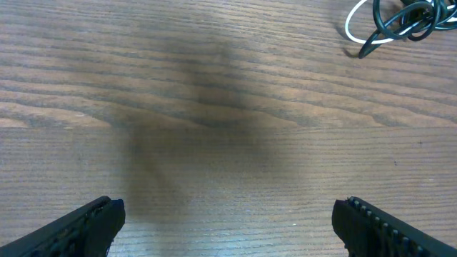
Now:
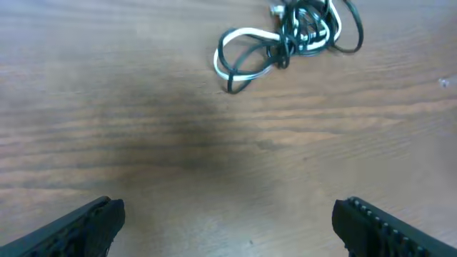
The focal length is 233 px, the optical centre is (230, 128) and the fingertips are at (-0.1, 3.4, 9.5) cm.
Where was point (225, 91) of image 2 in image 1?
[347, 53]
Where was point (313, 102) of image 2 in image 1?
[436, 84]
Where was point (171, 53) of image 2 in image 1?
[294, 2]
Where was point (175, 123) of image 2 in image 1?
[292, 75]
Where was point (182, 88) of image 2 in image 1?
[302, 41]
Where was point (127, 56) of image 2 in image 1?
out of view
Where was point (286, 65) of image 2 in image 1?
[423, 36]
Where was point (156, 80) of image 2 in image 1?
[277, 28]
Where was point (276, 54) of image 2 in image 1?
[418, 22]
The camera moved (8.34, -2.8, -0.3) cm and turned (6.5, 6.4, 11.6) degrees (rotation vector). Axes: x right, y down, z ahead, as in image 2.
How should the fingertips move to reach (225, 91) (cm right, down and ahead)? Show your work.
Same point in image 1: (347, 53)
Lens distortion: small
With the camera's turn undone = (347, 53) rotated by (-6.5, -6.4, -11.6) degrees = (300, 66)
Parallax in x = 300 - 225 = 75 px
Pixels from centre = 300 - 230 = 70 px
Depth = (focal length · move right - pixels from centre · move ahead) / parallax = (233 · 8.34 - 70 · (-0.3)) / 75 = (1943.22 - (-21)) / 75 = 1964.22 / 75 = 26.2 cm
Right of the camera = (x - centre x) · depth / focal length = (225 - 230) · 26.2 / 233 = -0.6 cm
Down from the camera = (y - centre y) · depth / focal length = (91 - 128) · 26.2 / 233 = -4.2 cm
From the fingertips = (right, down, depth) - fingertips = (-0.6, -4.2, 26.2) - (-0.1, 3.4, 9.5) = (-0.5, -7.6, 16.7) cm
Would closing now pinch that exact spot? no
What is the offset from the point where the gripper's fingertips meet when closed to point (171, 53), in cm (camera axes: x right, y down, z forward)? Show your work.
Same point in image 1: (294, 2)
Lens distortion: small
With the camera's turn undone = (294, 2) rotated by (-6.5, -6.4, -11.6) degrees = (242, 29)
Parallax in x = 242 - 171 = 71 px
Pixels from centre = 242 - 230 = 12 px
Depth = (focal length · move right - pixels from centre · move ahead) / parallax = (233 · 8.34 - 12 · (-0.3)) / 71 = (1943.22 - (-3.6)) / 71 = 1946.82 / 71 = 27.4 cm
Right of the camera = (x - centre x) · depth / focal length = (171 - 230) · 27.4 / 233 = -6.9 cm
Down from the camera = (y - centre y) · depth / focal length = (53 - 128) · 27.4 / 233 = -8.8 cm
From the fingertips = (right, down, depth) - fingertips = (-6.9, -8.8, 27.4) - (-0.1, 3.4, 9.5) = (-6.8, -12.2, 17.9) cm
Would closing now pinch that exact spot? no
